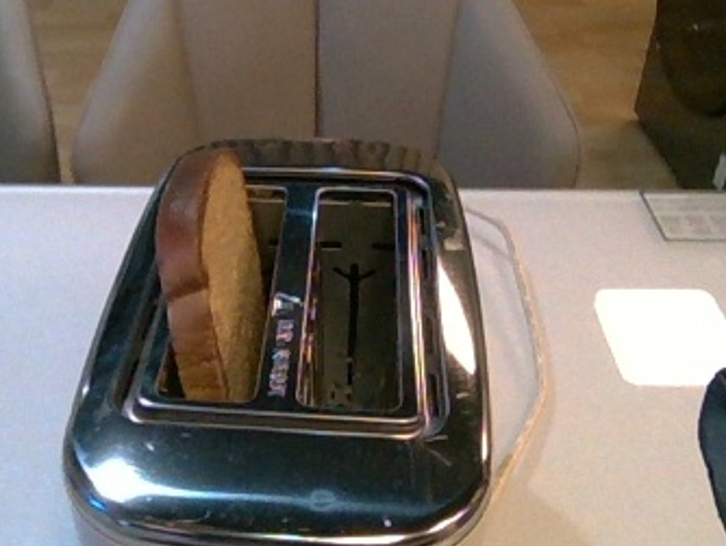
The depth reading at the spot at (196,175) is 359 millimetres.
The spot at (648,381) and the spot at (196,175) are 373 millimetres apart.
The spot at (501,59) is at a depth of 864 millimetres.
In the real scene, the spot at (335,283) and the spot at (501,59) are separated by 486 millimetres, point to point.
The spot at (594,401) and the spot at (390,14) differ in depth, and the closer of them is the spot at (594,401).
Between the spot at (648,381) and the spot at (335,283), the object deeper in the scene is the spot at (648,381).
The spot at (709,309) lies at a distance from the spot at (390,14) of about 435 millimetres.
